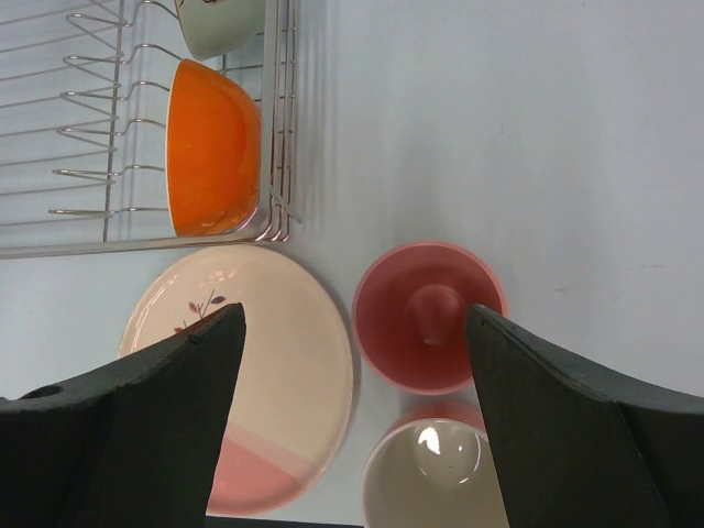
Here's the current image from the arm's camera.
To put the cream plate at [292, 404] at the orange bowl at [213, 125], which way in the frame must it move? Answer with up or down.

Up

left or right: which way does the orange bowl at [213, 125] go to reach the pink cup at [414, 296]?

Right

Would a person carrying the pink cup over to the cream plate at [292, 404] have to move it toward the right or the left side of the photo?

Left

Ignoring horizontal offset, is the pink cup down or up from the cream plate at [292, 404] in the frame?

Up

